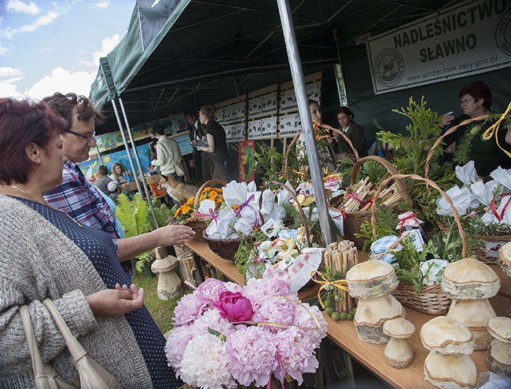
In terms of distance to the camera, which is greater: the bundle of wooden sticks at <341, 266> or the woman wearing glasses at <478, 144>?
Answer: woman wearing glasses
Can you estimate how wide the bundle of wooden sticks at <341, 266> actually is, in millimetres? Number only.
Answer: 108
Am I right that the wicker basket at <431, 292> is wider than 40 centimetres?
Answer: No
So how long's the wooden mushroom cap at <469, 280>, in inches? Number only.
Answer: 5.7
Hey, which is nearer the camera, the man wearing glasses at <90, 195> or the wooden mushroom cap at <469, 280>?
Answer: wooden mushroom cap
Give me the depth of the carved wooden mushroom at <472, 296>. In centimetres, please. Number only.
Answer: 94.6
